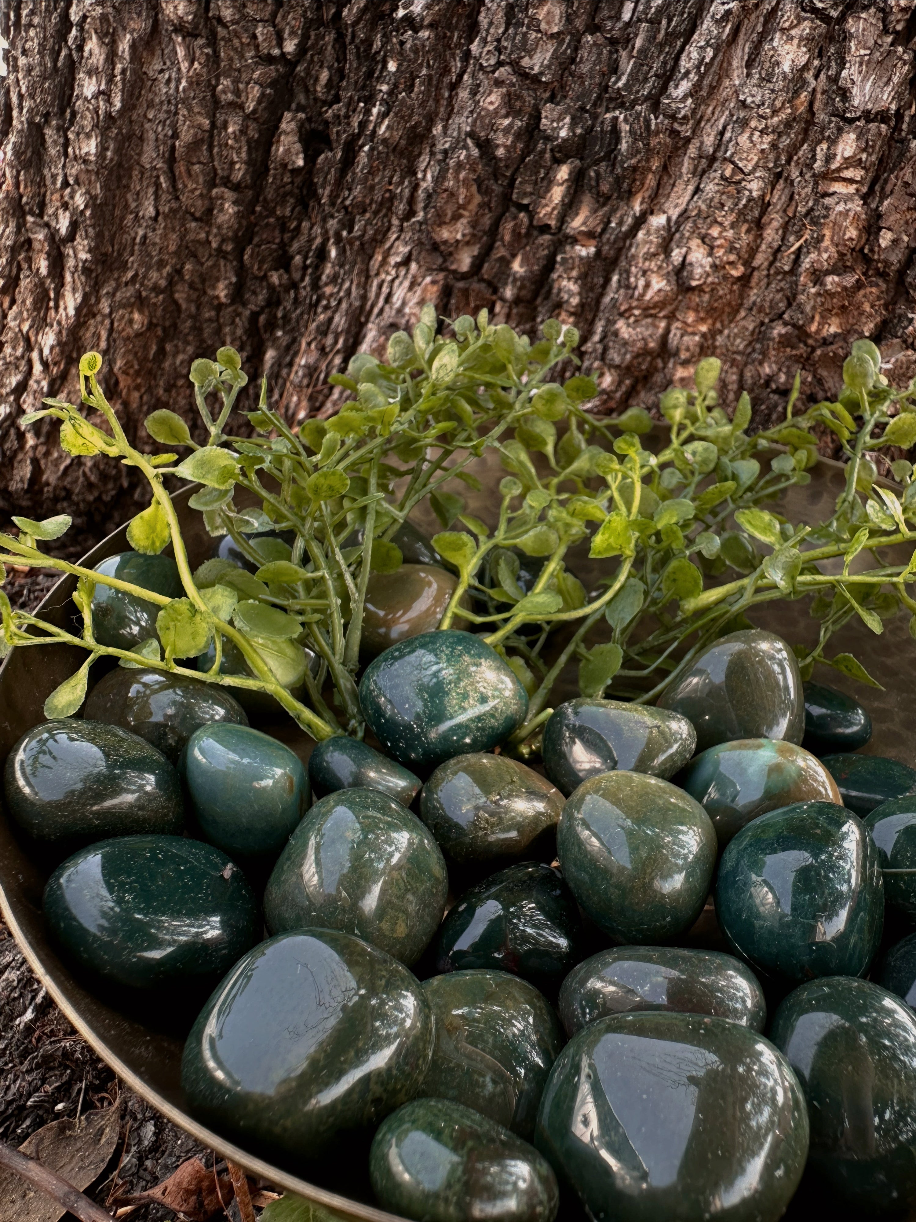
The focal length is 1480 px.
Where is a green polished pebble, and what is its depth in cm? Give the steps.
Position in the image: (307, 1046)
Edge pixels: (194, 1115), (414, 980)
Size in pixels = sqrt((414 - 194)**2 + (1115 - 980)**2) = 258 px
Actual size ~ 3.1 cm
Distance = focal length * actual size / size in pixels = 1480 * 3.1 / 258 = 17.8 cm
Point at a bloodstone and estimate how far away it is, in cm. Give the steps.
Position in the image: (661, 985)
Edge pixels: (563, 985), (759, 985)
Size in pixels = 759 - 563 = 196 px
Actual size ~ 2.6 cm
Distance = focal length * actual size / size in pixels = 1480 * 2.6 / 196 = 19.6 cm
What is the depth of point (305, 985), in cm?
18.2
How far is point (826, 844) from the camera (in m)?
0.203
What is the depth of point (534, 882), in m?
0.218
